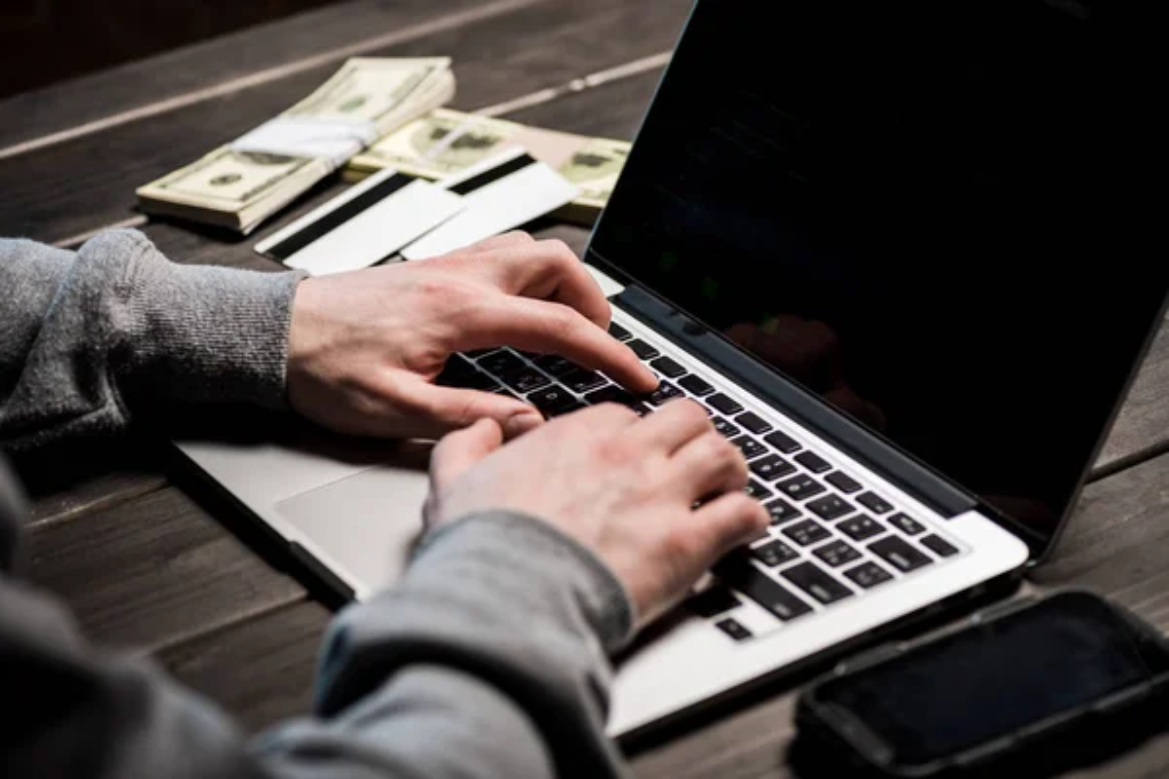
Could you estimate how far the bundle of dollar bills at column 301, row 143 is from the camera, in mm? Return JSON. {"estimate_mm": 1172}
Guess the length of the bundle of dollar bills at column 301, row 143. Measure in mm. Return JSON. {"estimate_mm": 159}
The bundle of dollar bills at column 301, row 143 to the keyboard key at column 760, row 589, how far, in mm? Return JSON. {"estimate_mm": 445}
